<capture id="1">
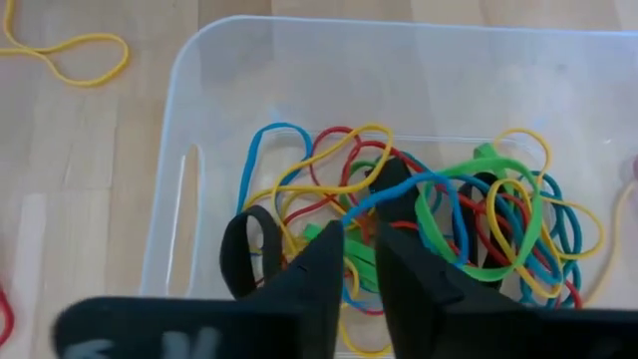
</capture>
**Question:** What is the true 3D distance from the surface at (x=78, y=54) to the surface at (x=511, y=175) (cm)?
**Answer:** 26.2 cm

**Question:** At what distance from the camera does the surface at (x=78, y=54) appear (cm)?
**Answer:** 19.3 cm

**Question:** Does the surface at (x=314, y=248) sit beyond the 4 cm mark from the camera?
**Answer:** yes

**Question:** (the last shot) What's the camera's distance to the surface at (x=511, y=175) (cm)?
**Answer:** 17.4 cm

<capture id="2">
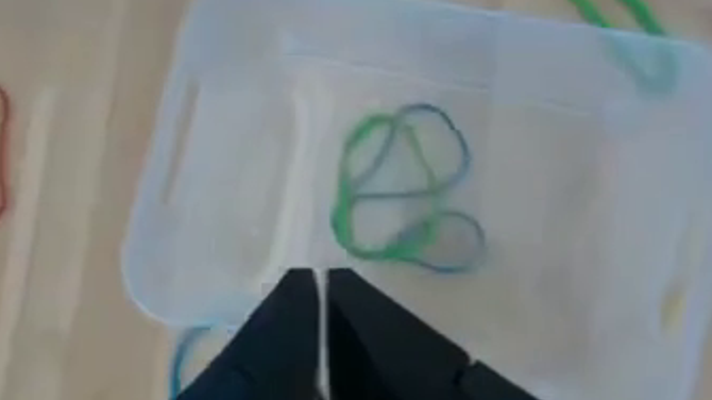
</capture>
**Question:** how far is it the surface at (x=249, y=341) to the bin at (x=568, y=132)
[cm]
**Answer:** 27.1 cm

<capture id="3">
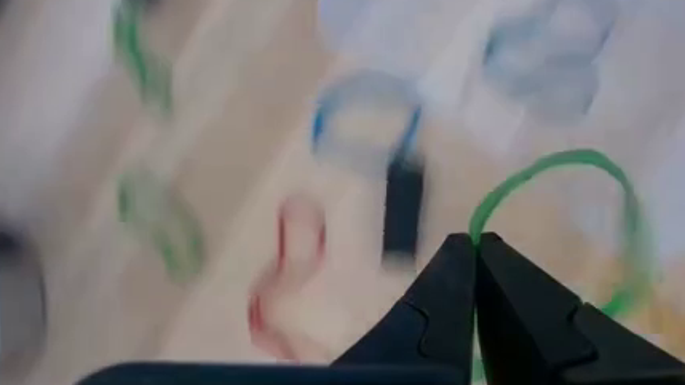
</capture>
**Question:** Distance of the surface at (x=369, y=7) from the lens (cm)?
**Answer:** 31.4 cm

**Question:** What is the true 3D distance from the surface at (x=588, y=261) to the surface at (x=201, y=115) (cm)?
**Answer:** 25.3 cm

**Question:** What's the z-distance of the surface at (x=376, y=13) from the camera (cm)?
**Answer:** 31.2 cm

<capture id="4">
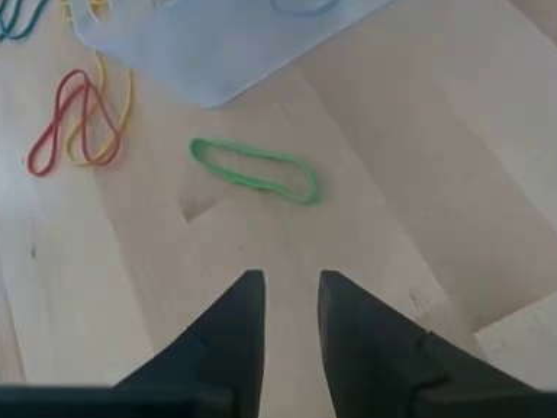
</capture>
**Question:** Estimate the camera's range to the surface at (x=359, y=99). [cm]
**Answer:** 23.7 cm

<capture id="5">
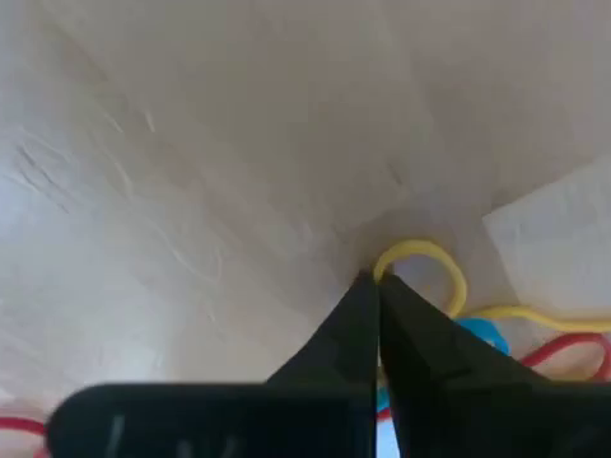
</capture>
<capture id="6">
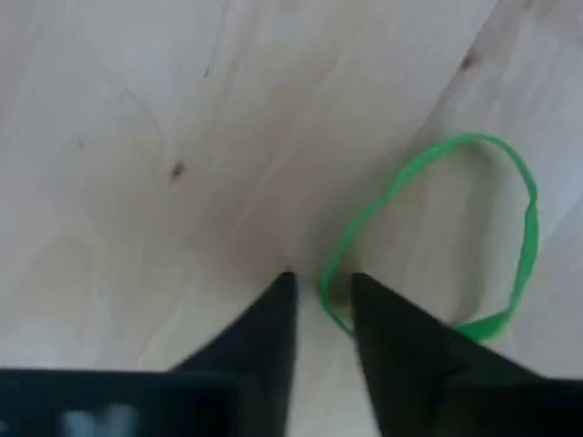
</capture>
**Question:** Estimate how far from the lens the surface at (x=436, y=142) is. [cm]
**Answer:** 9.5 cm

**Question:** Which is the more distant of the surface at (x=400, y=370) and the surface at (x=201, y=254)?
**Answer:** the surface at (x=201, y=254)

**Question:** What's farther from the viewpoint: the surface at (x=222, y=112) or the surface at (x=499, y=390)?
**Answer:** the surface at (x=222, y=112)

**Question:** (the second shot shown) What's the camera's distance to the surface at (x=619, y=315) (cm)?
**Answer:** 31.6 cm

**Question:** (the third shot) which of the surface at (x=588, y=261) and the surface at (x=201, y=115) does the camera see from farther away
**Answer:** the surface at (x=201, y=115)

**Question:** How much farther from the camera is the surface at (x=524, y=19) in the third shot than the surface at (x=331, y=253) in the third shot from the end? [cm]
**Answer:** 6.3 cm

